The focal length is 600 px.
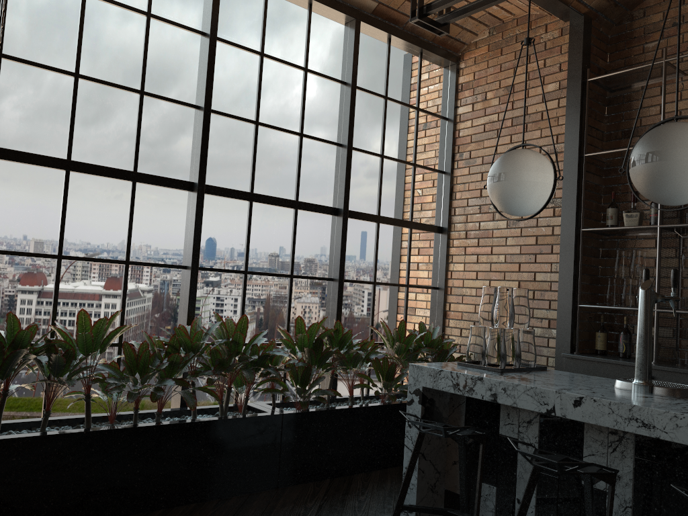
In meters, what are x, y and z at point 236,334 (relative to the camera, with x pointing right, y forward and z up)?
(-0.63, 3.49, -0.45)

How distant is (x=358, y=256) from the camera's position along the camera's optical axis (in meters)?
4.87

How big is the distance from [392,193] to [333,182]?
64cm

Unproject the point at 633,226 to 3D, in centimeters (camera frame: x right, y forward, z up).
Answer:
(203, 418, 22)

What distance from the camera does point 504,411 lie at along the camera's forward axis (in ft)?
9.19

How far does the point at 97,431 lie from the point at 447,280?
10.9ft

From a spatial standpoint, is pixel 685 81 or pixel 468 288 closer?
pixel 685 81

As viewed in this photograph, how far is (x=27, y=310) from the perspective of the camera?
11.0 feet

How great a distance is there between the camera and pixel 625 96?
468cm

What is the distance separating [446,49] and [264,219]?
2.52 m

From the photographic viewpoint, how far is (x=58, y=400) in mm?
3439

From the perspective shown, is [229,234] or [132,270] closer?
[132,270]

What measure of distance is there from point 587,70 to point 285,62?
2.30 meters

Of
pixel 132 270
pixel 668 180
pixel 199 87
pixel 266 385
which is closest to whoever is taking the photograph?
pixel 668 180

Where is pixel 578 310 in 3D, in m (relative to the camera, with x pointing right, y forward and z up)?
(1.75, 4.45, -0.39)

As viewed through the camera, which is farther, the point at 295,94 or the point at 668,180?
the point at 295,94

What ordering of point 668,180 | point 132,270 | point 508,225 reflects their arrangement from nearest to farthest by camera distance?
point 668,180, point 132,270, point 508,225

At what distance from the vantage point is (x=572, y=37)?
15.2ft

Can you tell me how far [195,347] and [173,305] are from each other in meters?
0.60

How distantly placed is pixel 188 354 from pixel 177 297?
57 cm

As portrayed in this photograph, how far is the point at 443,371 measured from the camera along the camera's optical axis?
112 inches

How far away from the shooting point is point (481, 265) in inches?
202

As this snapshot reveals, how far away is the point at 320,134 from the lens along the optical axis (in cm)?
464
